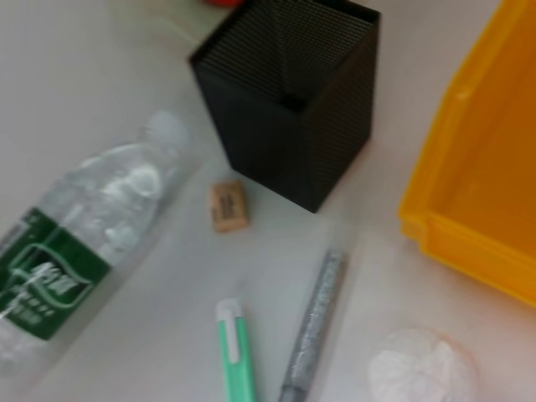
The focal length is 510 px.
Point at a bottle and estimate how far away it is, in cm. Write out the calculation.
Pixel: (97, 213)
Opposite edges: (38, 202), (112, 269)
Span in the image = √((112 - 38)² + (269 - 202)²) = 100 px
True span ≈ 5.7 cm
Distance from the camera = focal length · true span / span in the image = 510 · 5.7 / 100 = 29.1 cm
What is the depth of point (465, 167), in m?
0.31
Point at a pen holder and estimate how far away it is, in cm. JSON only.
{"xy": [286, 71], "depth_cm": 34.1}
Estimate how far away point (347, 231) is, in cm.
32.0
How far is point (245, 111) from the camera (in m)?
0.26
